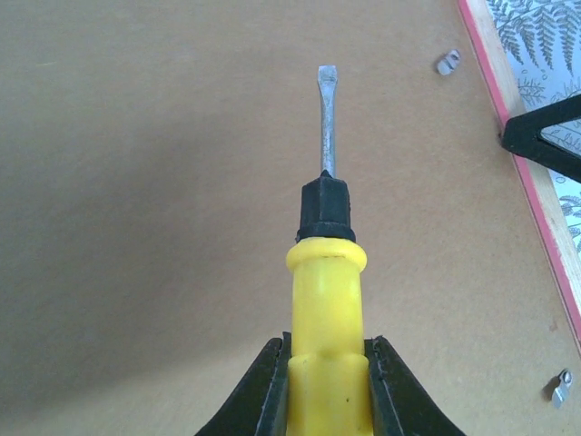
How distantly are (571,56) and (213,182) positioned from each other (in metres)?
0.256

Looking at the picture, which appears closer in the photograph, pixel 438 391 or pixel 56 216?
pixel 56 216

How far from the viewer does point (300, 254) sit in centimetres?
8.8

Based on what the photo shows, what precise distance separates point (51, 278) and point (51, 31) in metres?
0.093

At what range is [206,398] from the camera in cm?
14.7

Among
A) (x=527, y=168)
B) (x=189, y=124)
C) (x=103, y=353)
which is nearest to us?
(x=103, y=353)

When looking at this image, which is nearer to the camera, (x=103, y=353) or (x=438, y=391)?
(x=103, y=353)

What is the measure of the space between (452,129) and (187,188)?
0.437 feet

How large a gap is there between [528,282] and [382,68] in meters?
0.132

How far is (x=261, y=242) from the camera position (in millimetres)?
162

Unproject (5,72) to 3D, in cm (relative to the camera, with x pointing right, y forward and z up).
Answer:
(-10.3, 14.9, 5.3)

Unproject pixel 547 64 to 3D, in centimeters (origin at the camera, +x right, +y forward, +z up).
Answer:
(16.8, 24.2, 10.0)

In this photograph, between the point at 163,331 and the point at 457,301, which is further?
the point at 457,301

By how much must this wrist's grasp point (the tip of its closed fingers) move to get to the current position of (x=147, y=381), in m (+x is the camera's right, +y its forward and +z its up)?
(-0.060, 0.049, -0.024)

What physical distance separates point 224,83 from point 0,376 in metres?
0.132

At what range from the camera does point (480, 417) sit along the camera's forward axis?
6.86 inches

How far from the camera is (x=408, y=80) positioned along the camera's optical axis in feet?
0.630

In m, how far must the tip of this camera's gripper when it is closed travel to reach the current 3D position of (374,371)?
0.026

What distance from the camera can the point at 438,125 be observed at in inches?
7.59

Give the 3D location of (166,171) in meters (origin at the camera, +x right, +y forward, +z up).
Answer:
(-0.048, 0.157, 0.018)

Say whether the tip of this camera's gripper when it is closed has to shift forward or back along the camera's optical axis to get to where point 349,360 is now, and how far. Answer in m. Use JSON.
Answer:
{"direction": "back", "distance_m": 0.019}

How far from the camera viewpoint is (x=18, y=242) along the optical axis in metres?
0.141

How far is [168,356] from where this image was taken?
0.146 metres

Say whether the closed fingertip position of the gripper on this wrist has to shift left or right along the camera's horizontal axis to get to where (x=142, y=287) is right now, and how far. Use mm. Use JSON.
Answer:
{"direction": "left", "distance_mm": 63}

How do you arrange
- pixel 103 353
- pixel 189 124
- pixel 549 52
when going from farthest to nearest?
pixel 549 52 > pixel 189 124 > pixel 103 353

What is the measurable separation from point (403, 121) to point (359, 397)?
0.500ft

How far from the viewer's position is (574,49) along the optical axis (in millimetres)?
251
